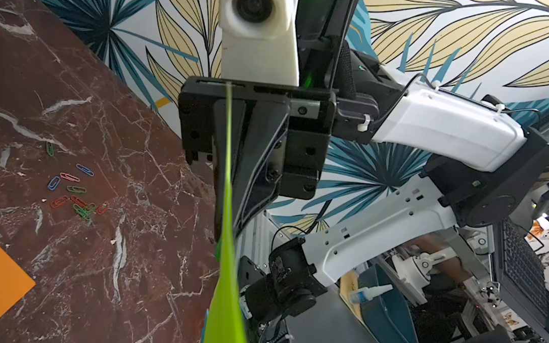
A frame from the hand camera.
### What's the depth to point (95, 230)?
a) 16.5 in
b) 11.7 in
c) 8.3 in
a) 16.5 in

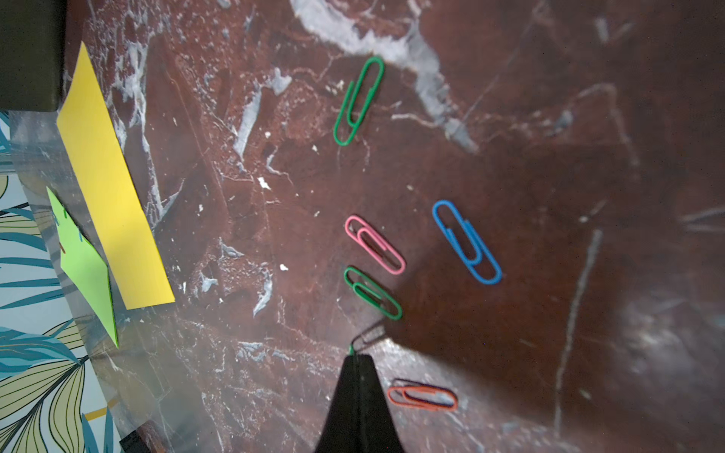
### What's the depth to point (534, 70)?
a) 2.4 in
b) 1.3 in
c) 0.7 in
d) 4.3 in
a) 2.4 in

